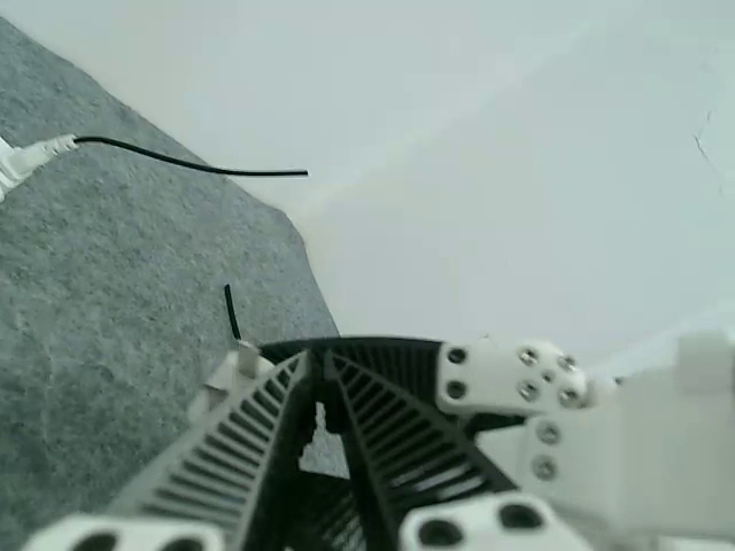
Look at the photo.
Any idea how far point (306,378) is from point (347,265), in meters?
Roughly 0.594 meters.

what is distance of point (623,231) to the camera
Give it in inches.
Roughly 24.2 inches.

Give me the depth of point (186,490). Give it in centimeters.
Roughly 8.2 centimeters.

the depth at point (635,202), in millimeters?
Roughly 608 millimeters.

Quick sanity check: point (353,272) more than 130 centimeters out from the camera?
No.

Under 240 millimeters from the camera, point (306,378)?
Yes.

